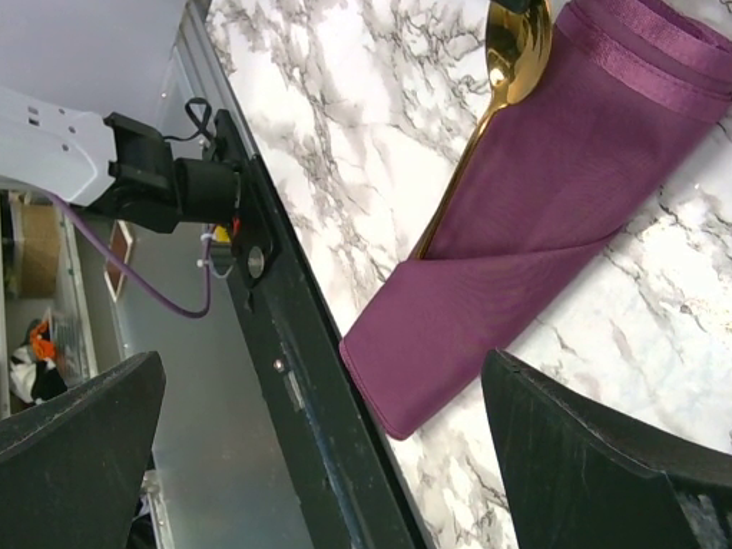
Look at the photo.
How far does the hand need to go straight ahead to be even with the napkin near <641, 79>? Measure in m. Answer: 0.115
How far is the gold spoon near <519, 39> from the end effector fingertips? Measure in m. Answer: 0.167
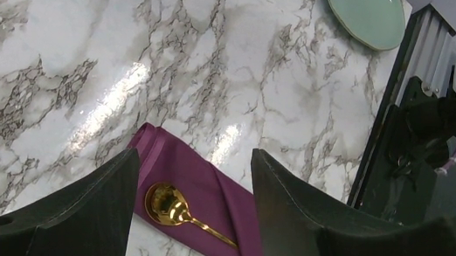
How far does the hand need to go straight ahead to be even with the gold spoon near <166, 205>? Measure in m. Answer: 0.065
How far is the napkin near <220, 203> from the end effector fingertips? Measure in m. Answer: 0.246
